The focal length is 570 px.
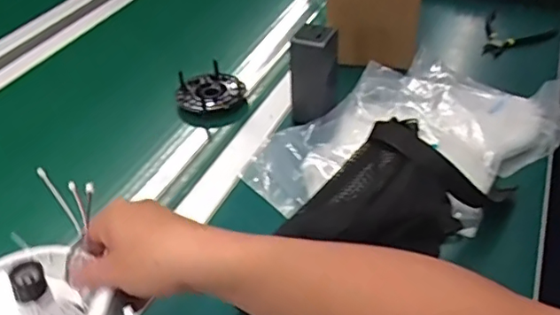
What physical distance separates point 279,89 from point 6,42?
0.562 metres

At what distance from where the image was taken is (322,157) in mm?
625

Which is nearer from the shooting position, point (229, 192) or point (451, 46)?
point (229, 192)

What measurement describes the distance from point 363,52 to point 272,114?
16.3cm

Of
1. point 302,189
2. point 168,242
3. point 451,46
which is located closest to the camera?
point 168,242

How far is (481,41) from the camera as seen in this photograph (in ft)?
2.649

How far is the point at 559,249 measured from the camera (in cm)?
90.2

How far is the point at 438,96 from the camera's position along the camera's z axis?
0.692 meters

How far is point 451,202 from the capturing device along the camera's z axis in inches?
22.65

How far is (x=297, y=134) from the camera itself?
2.300 feet

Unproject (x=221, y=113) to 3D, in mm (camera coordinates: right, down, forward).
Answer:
(-79, -59, 758)

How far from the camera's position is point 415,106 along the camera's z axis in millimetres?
681

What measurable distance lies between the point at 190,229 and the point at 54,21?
0.771 m

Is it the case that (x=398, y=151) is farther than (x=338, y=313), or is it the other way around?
(x=398, y=151)

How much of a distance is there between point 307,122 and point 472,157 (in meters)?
0.209

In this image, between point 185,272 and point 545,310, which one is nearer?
point 545,310

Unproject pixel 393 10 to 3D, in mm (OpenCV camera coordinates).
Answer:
(139, -180, 690)

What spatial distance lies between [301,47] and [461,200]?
0.248 meters

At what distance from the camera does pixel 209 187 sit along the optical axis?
0.676 metres

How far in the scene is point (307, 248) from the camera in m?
0.376

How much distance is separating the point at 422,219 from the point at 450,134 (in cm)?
13.9

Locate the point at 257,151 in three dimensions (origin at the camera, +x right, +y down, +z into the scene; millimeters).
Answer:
(-27, -7, 672)

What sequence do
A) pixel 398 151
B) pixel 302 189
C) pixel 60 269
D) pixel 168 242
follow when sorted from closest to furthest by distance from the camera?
pixel 168 242, pixel 60 269, pixel 398 151, pixel 302 189
